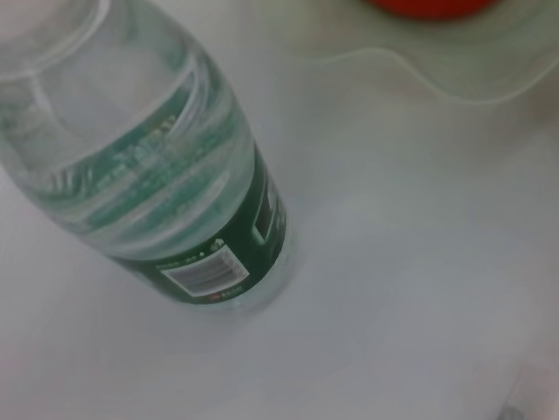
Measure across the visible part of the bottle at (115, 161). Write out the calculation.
Actual size ≈ 5.9 cm
Endpoints: (67, 230), (199, 43)
Apparent size = √((199 − 67)² + (230 − 43)²) = 229 px
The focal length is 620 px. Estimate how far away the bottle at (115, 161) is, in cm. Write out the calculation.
Depth = focal length × actual size ÷ apparent size = 620 × 5.9 ÷ 229 = 16.0 cm
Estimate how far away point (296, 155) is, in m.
0.277
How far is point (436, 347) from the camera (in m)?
0.237
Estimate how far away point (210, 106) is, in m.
0.159
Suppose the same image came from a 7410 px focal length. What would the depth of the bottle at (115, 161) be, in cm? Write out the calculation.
Depth = focal length × actual size ÷ apparent size = 7410 × 5.9 ÷ 229 = 190.9 cm
